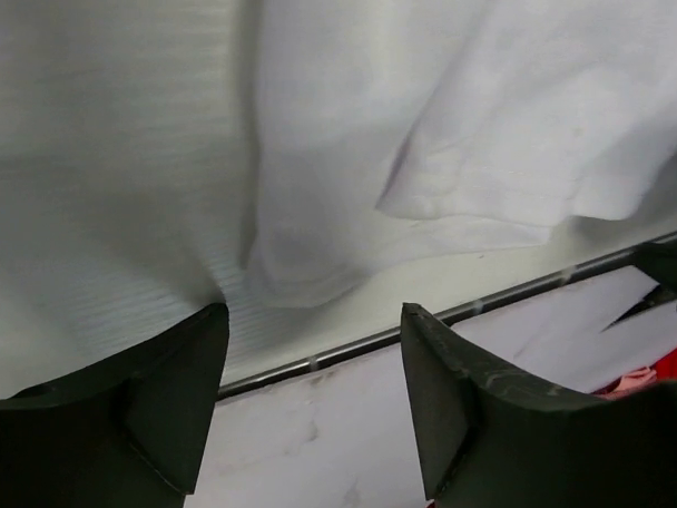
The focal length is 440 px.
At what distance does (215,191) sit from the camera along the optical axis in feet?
0.369

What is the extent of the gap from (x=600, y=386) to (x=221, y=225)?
638mm

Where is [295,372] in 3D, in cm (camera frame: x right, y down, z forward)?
(-1.9, 5.4, 19.6)

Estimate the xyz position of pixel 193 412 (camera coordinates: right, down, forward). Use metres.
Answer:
(-0.039, 0.043, 0.115)

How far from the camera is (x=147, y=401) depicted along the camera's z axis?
86 mm

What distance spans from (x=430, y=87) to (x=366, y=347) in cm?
12.7

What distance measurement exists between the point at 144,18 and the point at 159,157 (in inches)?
1.16

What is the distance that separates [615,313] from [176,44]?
379 millimetres

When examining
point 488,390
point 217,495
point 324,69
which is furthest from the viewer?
point 217,495

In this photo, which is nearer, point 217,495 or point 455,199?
point 455,199

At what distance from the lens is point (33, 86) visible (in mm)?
79

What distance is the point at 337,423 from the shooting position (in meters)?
0.262

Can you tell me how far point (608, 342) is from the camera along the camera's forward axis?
0.424 meters

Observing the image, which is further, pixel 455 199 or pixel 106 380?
pixel 455 199

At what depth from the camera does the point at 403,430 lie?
335 mm

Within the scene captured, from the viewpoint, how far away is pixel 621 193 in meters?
0.197

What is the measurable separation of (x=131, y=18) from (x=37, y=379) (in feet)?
0.368

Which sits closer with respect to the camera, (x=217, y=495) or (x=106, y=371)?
(x=106, y=371)

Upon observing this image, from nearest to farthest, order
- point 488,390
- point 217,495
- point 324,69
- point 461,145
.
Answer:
point 488,390
point 324,69
point 461,145
point 217,495

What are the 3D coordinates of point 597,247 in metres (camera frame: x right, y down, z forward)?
(0.145, -0.003, 0.246)

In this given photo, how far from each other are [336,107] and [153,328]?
0.089 meters

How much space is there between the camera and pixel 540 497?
0.187 feet

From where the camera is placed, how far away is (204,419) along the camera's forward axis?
12.5cm
